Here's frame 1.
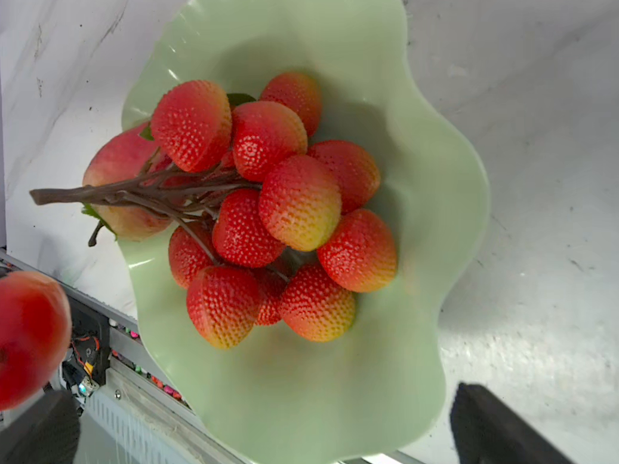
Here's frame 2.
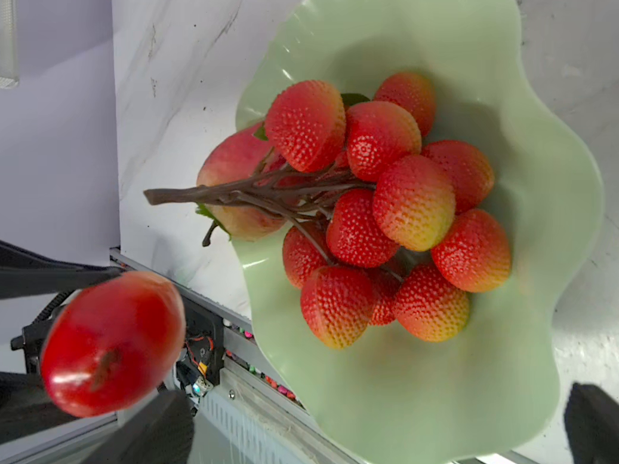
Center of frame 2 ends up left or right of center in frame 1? Left
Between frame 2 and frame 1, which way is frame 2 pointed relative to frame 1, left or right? Left
